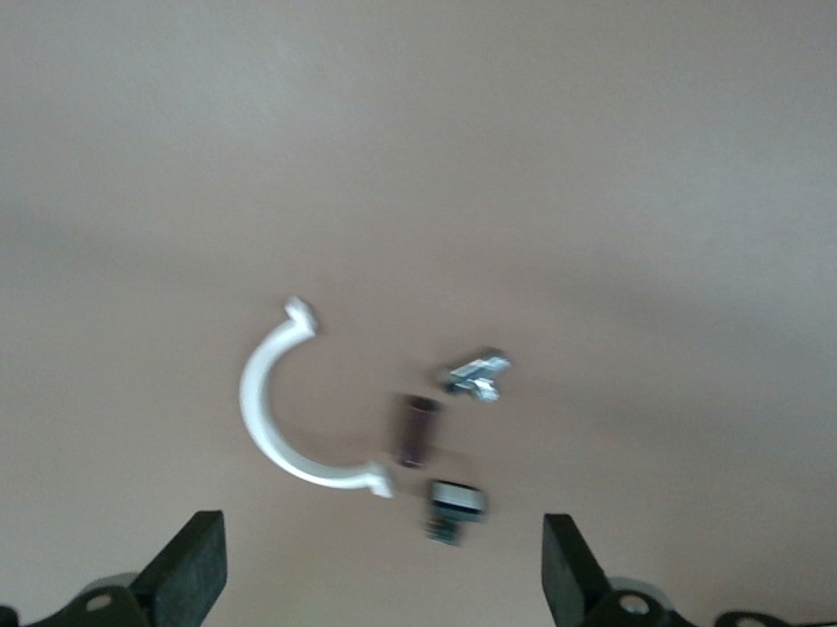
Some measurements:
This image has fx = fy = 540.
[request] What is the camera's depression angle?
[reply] 76 deg
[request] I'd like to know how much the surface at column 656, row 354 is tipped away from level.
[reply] 0 deg
